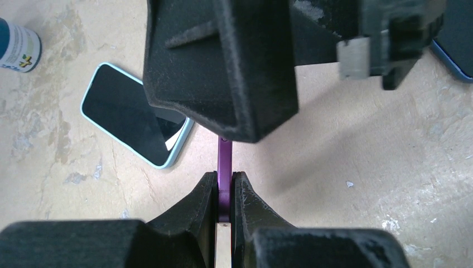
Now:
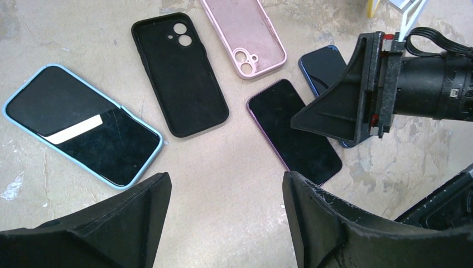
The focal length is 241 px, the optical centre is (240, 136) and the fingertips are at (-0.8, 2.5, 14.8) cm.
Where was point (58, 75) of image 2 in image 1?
[107, 72]
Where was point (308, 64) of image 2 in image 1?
out of view
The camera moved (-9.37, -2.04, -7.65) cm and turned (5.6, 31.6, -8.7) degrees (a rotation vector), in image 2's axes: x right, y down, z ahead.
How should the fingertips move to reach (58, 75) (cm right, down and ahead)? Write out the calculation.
In image 1: (107, 72)
Lens distortion: small
Without the rotation = (107, 72) rotated by (-5.6, -31.6, 8.7) degrees = (-147, 14)
Disparity in x = -147 − 58 = -205 px
Pixels from centre = -147 − 240 = -387 px
Depth = (focal length × move right − pixels from centre × move ahead) ÷ disparity = (241 × (-9.37) − (-387) × (-7.65)) ÷ (-205) = (-2258.17 − 2960.55) ÷ (-205) = -5218.72 ÷ (-205) = 25.5 cm
Right of the camera ≈ -19.5 cm
Down from the camera ≈ -6.5 cm
Offset = (right, down, depth) − fingertips = (-19.5, -6.5, 25.5) − (-0.8, 2.5, 14.8) = (-18.7, -9.0, 10.7) cm
Between the fingers? no
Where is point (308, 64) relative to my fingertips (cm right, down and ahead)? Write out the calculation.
In image 1: out of view, so can't triangulate
Depth by eye ≈ 33.8 cm
Right of the camera = (x − centre x) × depth ÷ focal length = (308 − 240) × 33.8 ÷ 241 = 9.5 cm
Down from the camera = (y − centre y) × depth ÷ focal length = (64 − 136) × 33.8 ÷ 241 = -10.1 cm
Offset = (right, down, depth) − fingertips = (9.5, -10.1, 33.8) − (-0.8, 2.5, 14.8) = (10.3, -12.6, 19.0) cm
Between the fingers? no
